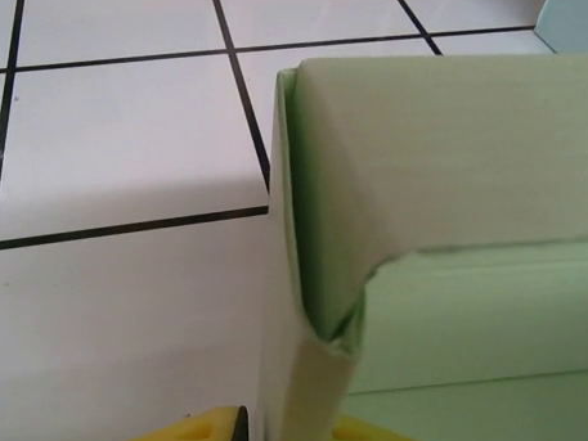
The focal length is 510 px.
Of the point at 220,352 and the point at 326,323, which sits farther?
the point at 220,352

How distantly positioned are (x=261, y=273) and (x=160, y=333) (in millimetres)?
38

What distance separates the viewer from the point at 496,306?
0.124m

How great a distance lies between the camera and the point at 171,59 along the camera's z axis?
0.236 m

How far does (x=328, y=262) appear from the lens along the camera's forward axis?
6.4cm

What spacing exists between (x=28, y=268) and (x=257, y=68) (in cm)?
13.4

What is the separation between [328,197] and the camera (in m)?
0.071

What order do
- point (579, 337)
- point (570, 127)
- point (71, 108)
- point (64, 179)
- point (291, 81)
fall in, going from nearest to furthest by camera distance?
point (570, 127), point (291, 81), point (579, 337), point (64, 179), point (71, 108)

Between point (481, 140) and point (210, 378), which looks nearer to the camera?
point (481, 140)

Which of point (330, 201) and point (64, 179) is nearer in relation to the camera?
point (330, 201)

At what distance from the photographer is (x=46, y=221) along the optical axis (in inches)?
6.72

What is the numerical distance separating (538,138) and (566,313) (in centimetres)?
7.1

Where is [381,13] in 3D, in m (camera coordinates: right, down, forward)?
(0.046, -0.109, 0.276)

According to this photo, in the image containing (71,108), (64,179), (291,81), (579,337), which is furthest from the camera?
(71,108)

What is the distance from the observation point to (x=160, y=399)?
0.136m

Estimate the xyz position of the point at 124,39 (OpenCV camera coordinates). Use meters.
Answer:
(-0.082, -0.087, 0.243)

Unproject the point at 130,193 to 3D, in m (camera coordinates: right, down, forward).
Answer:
(-0.059, -0.010, 0.182)

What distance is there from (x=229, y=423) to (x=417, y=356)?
0.232 feet

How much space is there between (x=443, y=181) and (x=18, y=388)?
0.127m

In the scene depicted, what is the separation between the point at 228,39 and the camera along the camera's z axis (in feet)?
0.818

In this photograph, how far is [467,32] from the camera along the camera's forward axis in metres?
0.270

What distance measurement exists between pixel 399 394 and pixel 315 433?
0.093 m

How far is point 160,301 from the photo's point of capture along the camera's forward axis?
15.5 centimetres
